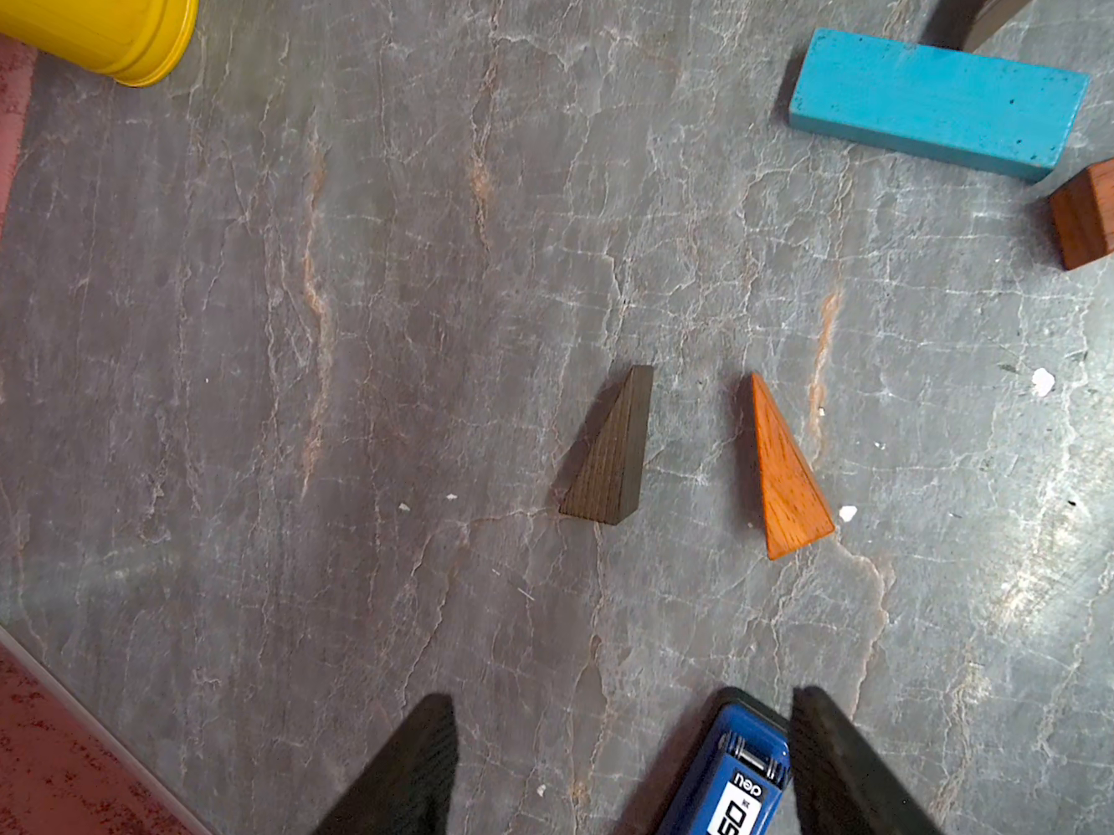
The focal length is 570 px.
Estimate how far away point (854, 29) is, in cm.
21.5
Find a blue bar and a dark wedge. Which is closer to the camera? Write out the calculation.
Blue bar: pixel (938, 105), depth ≈ 19.4 cm
Dark wedge: pixel (613, 457), depth ≈ 22.1 cm
Depths: 19.4 < 22.1
Answer: blue bar
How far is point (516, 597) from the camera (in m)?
0.269
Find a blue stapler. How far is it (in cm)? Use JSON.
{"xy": [729, 805], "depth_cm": 20.2}
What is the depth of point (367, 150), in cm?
28.8
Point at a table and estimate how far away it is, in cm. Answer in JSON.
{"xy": [349, 248], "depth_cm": 29.3}
